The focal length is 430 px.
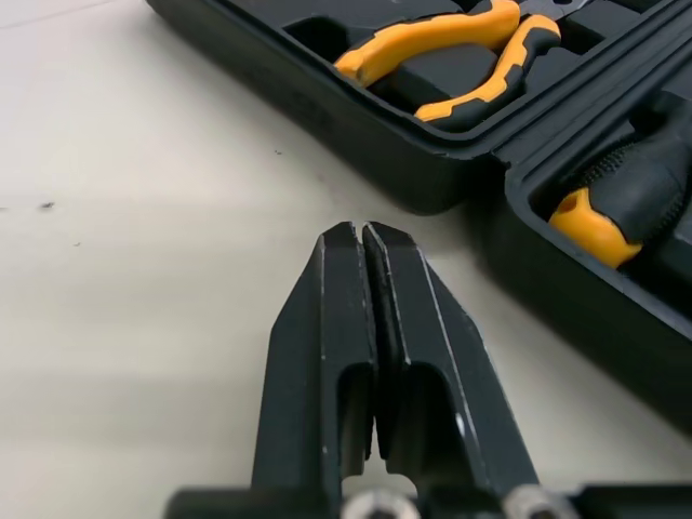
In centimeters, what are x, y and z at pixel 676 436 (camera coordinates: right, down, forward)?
(7.9, 4.2, 10.0)

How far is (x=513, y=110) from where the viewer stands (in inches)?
5.12

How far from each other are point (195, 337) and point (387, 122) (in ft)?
0.265

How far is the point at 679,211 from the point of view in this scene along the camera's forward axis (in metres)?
0.120

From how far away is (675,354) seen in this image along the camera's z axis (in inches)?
3.59

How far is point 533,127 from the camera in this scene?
0.427 ft

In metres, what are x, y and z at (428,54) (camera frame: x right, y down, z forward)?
(0.031, -0.077, 0.159)

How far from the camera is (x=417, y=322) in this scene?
0.062 metres

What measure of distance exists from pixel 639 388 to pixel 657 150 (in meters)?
0.076

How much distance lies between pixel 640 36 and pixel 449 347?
7.07 inches

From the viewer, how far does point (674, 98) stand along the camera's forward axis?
0.481 feet

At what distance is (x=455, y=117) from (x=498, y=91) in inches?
0.92

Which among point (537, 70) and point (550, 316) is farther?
point (537, 70)

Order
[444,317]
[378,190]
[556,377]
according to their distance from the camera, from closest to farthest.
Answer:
[444,317] → [556,377] → [378,190]

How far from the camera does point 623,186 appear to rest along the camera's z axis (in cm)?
12.1

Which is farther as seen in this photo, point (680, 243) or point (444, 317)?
point (680, 243)

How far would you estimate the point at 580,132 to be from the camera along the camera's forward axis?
13.1 cm
